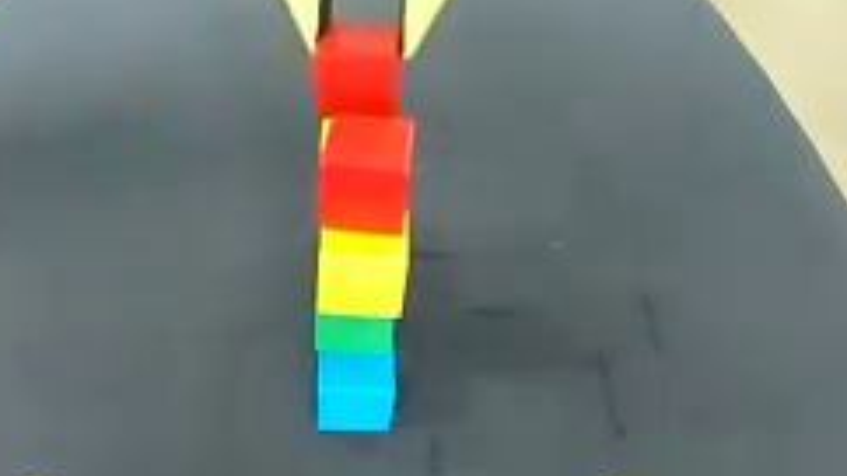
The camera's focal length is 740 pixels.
Query: How much jaw opening does the red cube at x=369, y=159 require, in meters? Use a full sentence.
Result: To grasp the red cube at x=369, y=159, the gripper must open about 0.030 m.
Query: distance camera the yellow cube at x=358, y=264
In meters, please. Use a full sentence.
Result: The yellow cube at x=358, y=264 has a depth from the camera of 0.258 m.
